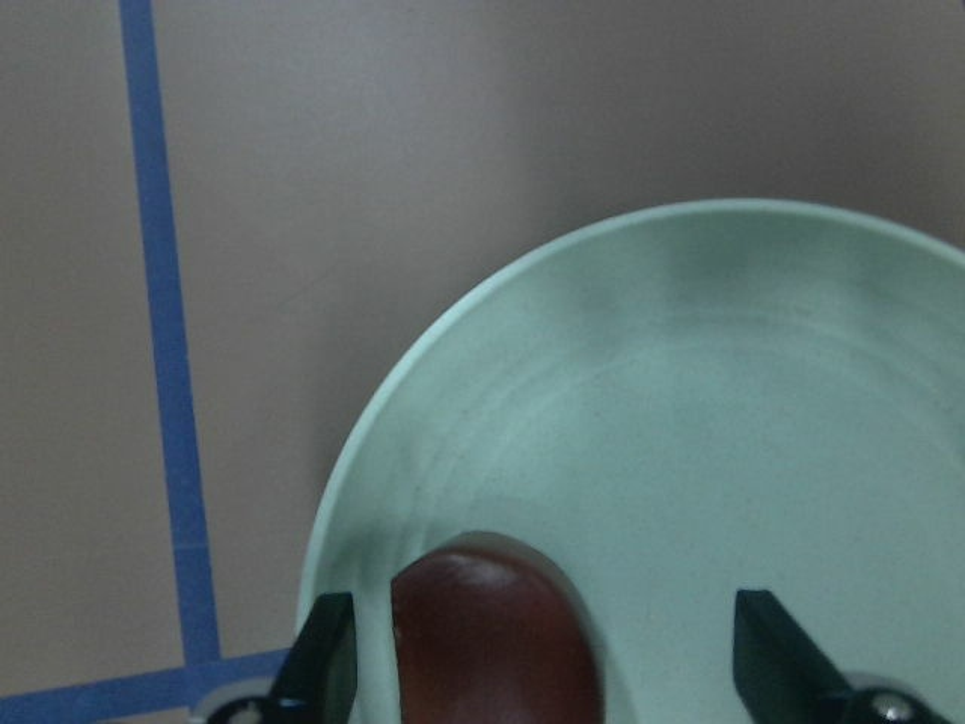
Up or down in the image to point at the pale green plate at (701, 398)?
(1) up
(2) down
Answer:
1
Moving forward 0.98 cm along where it's aimed, does the hand stay short of the pale green plate?
(1) No
(2) Yes
Answer:
2
In this wrist-cam shot, is the pale green plate right of the fingers?
(1) No
(2) Yes
Answer:
2
